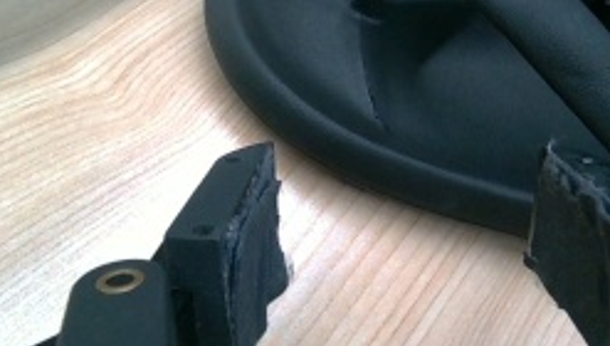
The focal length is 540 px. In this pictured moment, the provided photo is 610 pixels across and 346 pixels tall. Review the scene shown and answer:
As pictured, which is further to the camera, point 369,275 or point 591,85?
point 369,275

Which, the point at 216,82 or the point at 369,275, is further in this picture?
the point at 216,82

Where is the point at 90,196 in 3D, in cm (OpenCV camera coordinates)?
(-6.1, 0.7, 16.1)

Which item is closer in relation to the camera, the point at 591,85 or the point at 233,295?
the point at 233,295

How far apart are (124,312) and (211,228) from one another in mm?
16

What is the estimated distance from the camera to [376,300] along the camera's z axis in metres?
0.163

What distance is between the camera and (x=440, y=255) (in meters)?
0.175

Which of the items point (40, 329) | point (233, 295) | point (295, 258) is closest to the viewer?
point (233, 295)

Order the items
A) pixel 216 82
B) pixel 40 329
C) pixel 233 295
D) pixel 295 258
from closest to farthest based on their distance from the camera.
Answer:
pixel 233 295, pixel 40 329, pixel 295 258, pixel 216 82

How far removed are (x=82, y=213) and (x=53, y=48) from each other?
60 mm

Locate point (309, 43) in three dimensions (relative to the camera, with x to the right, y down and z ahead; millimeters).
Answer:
(2, -43, 178)

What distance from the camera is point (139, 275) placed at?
2.88 inches

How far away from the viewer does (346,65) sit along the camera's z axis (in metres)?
0.176

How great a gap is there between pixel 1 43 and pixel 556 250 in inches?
6.85

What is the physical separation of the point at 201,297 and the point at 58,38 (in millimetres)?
141

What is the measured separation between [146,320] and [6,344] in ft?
0.312

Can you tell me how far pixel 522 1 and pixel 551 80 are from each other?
0.025 metres

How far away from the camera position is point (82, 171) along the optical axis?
0.164m

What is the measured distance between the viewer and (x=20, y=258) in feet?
0.488

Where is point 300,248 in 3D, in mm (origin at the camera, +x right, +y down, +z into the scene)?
(-1, 23, 166)

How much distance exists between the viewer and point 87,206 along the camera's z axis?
159 mm

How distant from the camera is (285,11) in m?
0.182

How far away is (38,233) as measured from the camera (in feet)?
0.501
